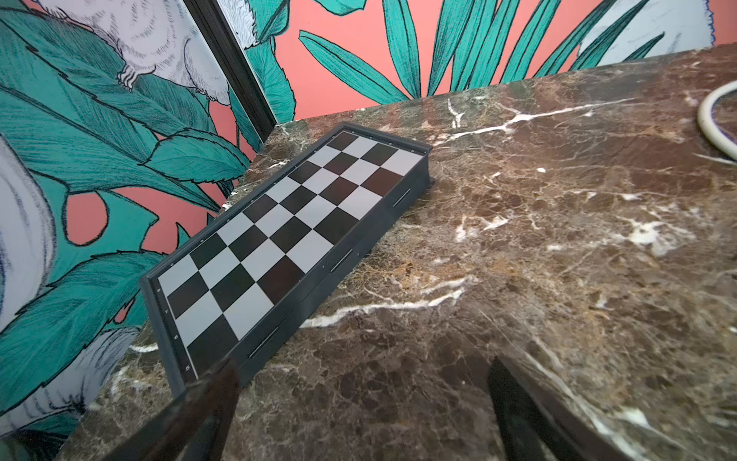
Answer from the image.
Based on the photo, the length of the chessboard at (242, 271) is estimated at 24 cm.
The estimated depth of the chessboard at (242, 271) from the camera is 20 cm.
